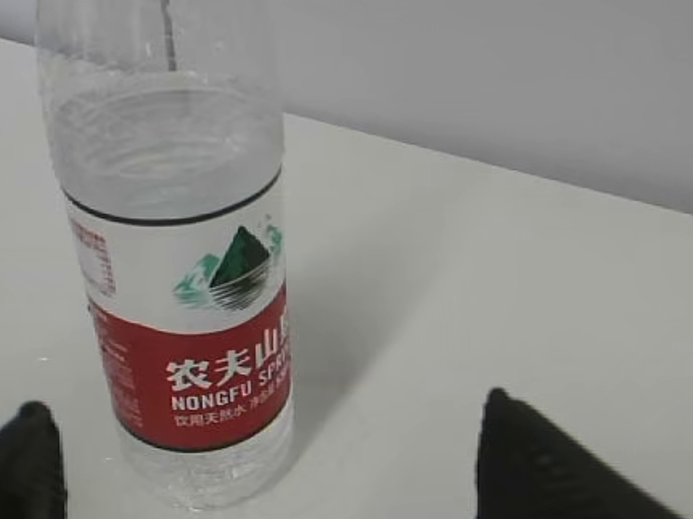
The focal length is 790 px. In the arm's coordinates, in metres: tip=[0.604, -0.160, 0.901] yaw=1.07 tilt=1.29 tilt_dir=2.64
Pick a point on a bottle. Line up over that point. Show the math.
Bottle: pixel (156, 68)
Going straight down, the gripper lands: below the picture
Offset right in the picture ≈ -0.025 m
Offset up in the picture ≈ 0.102 m
Picture right, in the arm's axes = (cos(yaw), sin(yaw)) = (cos(1.07), sin(1.07)) = (0.480, 0.877)
Picture up, in the arm's axes = (-sin(yaw), cos(yaw)) = (-0.877, 0.480)
Move = offset right · picture right + offset up · picture up = -0.025 · (0.480, 0.877) + 0.102 · (-0.877, 0.480) = (-0.101, 0.027) m
Goal = tip + move = (0.604, -0.160) + (-0.101, 0.027) = (0.503, -0.133) m
Length of the move = √((-0.101)² + 0.027²) = 0.105 m
Lined up to begin with (within 0.02 m)? 0.105 ≥ 0.02, so no
